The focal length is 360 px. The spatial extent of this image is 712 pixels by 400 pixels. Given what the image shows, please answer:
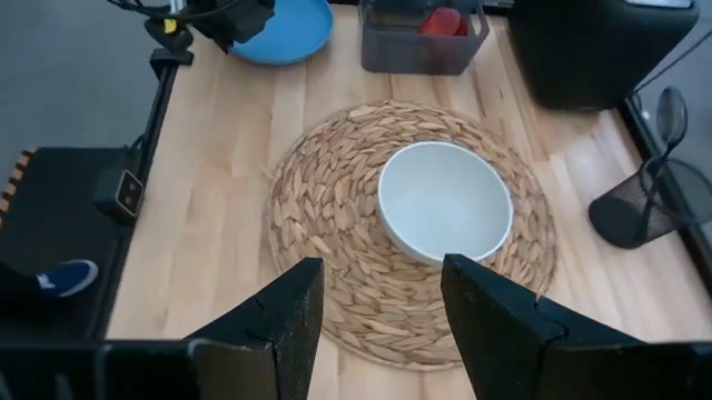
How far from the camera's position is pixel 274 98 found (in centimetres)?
54.1

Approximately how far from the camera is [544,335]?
0.062m

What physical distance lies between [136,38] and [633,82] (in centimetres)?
187.7

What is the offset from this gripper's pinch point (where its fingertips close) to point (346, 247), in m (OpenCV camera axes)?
(-0.018, 0.035, 0.324)

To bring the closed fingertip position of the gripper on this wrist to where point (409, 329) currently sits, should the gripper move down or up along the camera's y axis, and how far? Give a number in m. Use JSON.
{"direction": "down", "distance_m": 0.122}

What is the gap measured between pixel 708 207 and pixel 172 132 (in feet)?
2.207

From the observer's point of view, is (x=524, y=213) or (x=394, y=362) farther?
(x=524, y=213)

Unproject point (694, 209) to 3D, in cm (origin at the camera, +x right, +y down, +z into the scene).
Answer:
(40.0, 0.8, 41.7)

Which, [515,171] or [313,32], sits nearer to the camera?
[515,171]

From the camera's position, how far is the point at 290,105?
539mm

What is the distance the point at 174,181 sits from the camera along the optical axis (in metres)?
0.458

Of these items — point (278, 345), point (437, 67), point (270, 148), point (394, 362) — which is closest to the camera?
point (278, 345)

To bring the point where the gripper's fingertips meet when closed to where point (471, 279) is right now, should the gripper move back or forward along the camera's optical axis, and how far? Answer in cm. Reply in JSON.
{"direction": "back", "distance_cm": 2.1}

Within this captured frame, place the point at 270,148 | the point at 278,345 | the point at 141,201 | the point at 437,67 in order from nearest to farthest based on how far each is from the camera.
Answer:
the point at 278,345, the point at 141,201, the point at 270,148, the point at 437,67

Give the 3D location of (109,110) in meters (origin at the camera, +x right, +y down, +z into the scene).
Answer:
(-0.977, -0.372, 1.439)

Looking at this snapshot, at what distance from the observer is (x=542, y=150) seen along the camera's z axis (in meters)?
0.552

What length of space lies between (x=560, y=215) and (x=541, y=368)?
1.667 ft

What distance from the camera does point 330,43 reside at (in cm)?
61.3

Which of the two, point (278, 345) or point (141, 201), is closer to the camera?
point (278, 345)

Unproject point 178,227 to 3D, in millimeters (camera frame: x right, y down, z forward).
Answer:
(-208, 29, 429)

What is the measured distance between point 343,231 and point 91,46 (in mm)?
1774

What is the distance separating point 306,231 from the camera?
437 mm

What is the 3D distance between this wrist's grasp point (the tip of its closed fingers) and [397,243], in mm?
276

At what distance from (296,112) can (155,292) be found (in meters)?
0.302

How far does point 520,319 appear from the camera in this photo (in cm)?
6.8

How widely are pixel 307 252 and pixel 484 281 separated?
0.351 meters

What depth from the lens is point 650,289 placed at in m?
0.465
